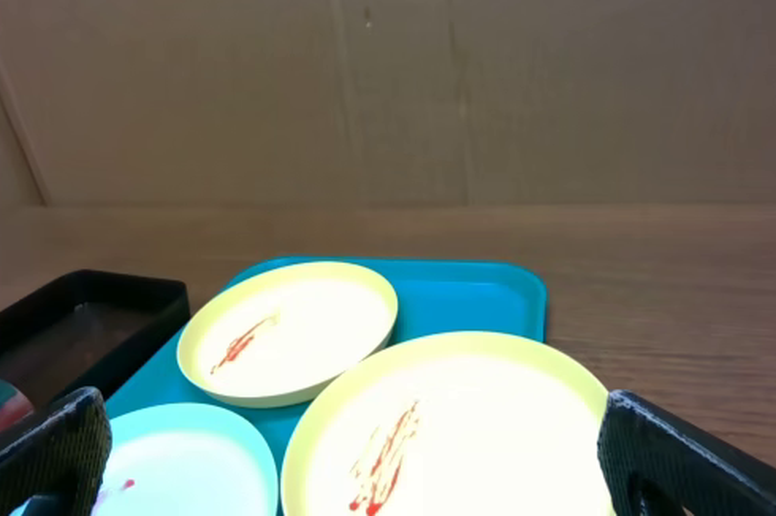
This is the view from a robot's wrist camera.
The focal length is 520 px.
hmm, the tray near column 460, row 295... left of my hand or right?
Right.

Along the approach direction, how far is the tray near column 460, row 295 past the fingertips in cm?
31.3 centimeters.

